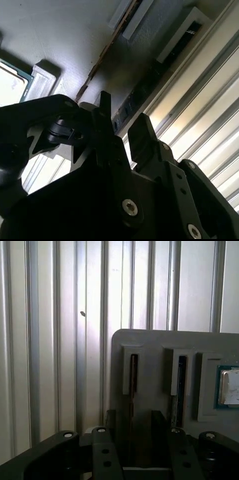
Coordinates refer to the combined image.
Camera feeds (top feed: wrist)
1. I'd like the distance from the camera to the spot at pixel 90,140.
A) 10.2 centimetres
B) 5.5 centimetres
A
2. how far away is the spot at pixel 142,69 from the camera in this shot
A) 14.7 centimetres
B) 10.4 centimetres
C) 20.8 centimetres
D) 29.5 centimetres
A
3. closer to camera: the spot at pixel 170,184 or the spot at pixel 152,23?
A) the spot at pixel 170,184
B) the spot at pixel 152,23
A
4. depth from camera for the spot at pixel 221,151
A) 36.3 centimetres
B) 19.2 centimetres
B
